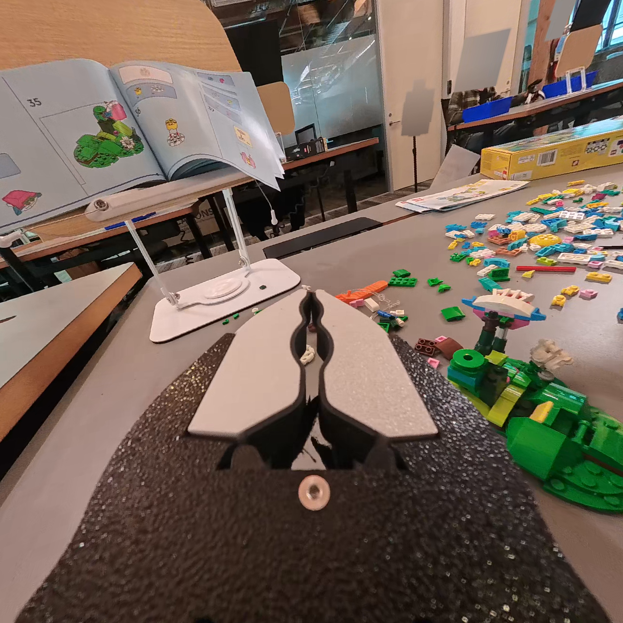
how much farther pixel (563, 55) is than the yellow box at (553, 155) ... 1338mm
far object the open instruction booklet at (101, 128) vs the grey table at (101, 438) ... The open instruction booklet
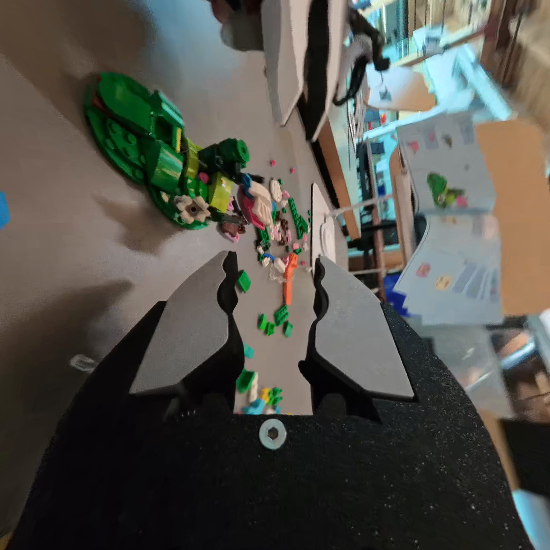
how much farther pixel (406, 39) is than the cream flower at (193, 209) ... 4761mm
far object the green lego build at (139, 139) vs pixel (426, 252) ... Pixel (426, 252)
